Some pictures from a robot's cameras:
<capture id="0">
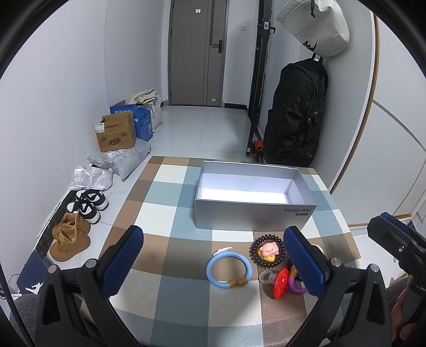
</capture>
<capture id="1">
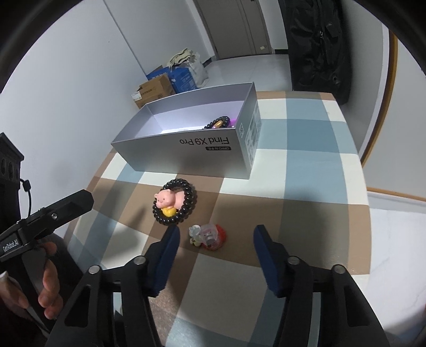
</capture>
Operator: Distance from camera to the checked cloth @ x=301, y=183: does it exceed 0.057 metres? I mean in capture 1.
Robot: yes
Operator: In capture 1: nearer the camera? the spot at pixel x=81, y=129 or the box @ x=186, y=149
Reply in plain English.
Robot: The box @ x=186, y=149 is closer to the camera.
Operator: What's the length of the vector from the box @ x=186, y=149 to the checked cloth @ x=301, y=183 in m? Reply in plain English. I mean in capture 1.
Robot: My estimate is 0.113 metres.
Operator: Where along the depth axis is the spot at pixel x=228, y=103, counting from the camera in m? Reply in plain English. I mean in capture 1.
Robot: Roughly 0.195 metres.
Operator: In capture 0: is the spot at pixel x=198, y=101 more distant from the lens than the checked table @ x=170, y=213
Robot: yes
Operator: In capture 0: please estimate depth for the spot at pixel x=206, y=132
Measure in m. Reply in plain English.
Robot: Looks like 1.567 metres.
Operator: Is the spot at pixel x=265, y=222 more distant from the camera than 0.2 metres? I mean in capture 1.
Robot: no
